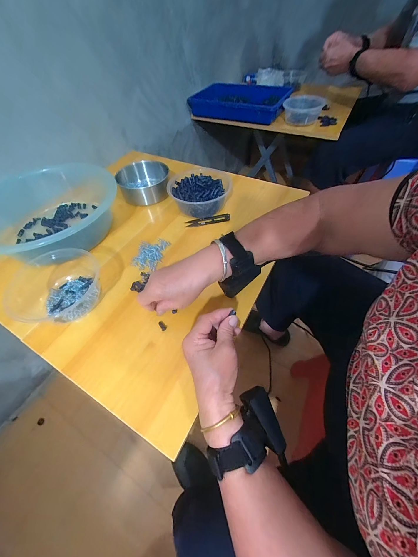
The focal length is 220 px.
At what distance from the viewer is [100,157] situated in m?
0.606

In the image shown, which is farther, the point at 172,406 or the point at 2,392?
the point at 2,392

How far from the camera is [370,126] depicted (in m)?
0.643

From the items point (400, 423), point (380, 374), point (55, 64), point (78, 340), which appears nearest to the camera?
point (400, 423)

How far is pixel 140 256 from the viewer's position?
0.421 meters

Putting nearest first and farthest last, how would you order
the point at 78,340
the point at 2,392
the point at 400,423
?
the point at 400,423 < the point at 78,340 < the point at 2,392

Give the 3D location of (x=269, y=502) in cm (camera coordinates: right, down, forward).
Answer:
(5.5, 20.3, 19.6)

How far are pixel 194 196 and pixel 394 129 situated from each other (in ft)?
2.121

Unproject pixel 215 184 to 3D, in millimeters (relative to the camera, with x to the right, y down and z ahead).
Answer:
(15, -211, 485)

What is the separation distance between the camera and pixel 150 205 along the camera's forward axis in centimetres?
52.2

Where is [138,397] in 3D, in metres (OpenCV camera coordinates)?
(-0.091, 0.153, 0.278)

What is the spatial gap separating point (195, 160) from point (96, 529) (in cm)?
122.5

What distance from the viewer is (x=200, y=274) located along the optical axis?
0.298 meters

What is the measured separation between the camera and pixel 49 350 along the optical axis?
1.049ft

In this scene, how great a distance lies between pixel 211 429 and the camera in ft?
0.734

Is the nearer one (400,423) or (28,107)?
(400,423)

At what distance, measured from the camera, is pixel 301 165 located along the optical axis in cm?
109.3

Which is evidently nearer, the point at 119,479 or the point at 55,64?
the point at 55,64

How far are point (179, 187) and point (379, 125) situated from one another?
62.7cm

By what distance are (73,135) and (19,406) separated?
82.7cm

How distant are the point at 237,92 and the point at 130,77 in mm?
370

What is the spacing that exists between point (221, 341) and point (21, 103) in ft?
2.058

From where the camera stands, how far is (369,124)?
0.640 meters
